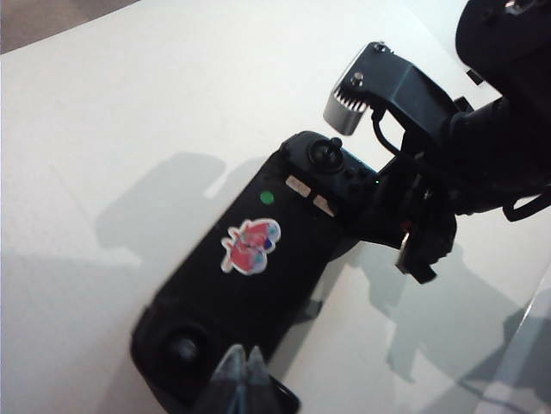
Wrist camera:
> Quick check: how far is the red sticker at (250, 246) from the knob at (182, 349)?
approximately 3.1 inches
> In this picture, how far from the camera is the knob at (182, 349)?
approximately 8.5 inches
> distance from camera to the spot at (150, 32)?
approximately 13.0 inches
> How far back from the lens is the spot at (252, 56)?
approximately 14.3 inches
